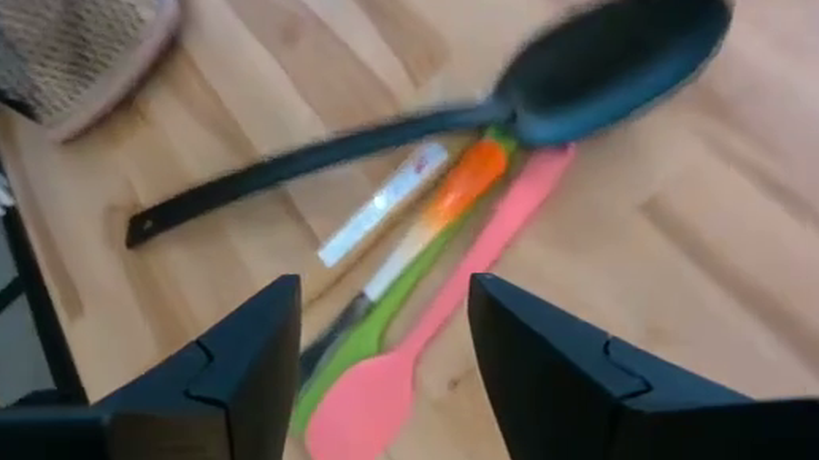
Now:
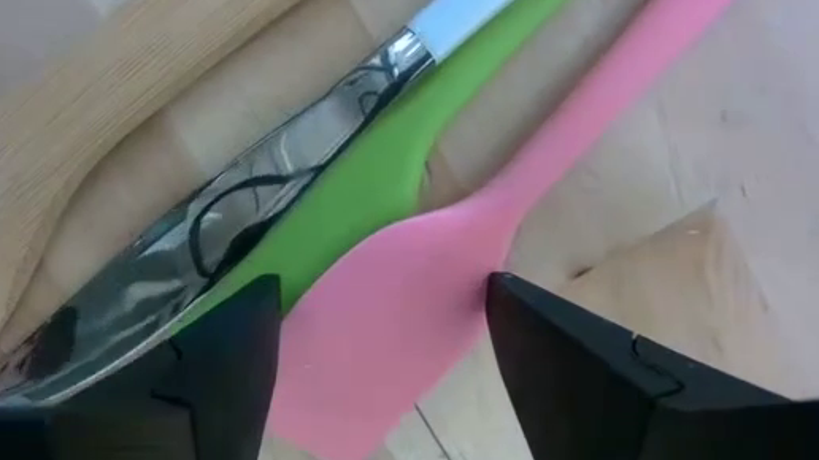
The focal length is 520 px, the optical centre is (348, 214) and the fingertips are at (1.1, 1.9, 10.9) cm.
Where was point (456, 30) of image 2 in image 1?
[386, 287]
